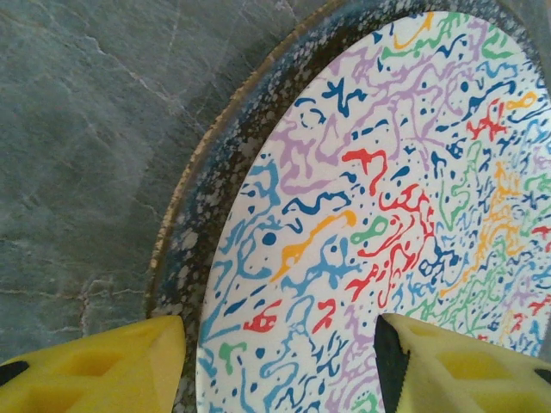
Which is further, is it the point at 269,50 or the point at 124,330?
the point at 269,50

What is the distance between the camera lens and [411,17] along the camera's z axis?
125mm

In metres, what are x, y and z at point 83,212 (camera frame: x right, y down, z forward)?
(-0.055, 0.002, 0.098)

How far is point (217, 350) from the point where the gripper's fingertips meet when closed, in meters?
0.022

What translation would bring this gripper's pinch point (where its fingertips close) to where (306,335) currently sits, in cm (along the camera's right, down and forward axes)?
(1.2, 1.4, 3.4)

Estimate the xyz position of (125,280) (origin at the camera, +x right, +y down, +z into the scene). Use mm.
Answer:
(-46, 23, 107)

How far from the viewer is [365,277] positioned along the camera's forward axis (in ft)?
0.460

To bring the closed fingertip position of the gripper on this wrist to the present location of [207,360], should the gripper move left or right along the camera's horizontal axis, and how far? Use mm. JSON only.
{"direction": "left", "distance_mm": 20}

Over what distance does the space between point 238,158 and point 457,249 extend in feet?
0.431

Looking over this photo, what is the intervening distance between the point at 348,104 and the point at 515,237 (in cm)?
15.5

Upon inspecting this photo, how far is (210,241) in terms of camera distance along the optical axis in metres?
0.105

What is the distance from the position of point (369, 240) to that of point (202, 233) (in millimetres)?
72

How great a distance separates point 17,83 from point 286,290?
99 mm

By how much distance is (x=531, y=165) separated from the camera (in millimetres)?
199

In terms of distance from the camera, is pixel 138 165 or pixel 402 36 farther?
pixel 402 36

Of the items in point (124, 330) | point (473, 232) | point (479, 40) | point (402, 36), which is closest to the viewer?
point (124, 330)

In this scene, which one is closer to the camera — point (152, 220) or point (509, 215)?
point (152, 220)

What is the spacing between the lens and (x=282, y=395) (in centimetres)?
12.5

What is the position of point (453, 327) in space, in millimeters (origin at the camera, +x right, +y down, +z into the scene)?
(97, 64, 180)

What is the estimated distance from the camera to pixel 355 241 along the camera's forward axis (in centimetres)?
13.5

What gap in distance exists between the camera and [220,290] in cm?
10.1

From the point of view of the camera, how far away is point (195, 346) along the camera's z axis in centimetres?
10.5

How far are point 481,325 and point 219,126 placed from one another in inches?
7.65

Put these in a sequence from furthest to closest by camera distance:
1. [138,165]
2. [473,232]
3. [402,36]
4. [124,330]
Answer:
[473,232], [402,36], [138,165], [124,330]

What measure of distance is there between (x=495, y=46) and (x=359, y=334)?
14.4 cm

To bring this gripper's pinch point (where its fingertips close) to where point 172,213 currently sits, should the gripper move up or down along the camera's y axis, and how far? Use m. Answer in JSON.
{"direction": "up", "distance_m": 0.033}

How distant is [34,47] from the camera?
0.087 meters
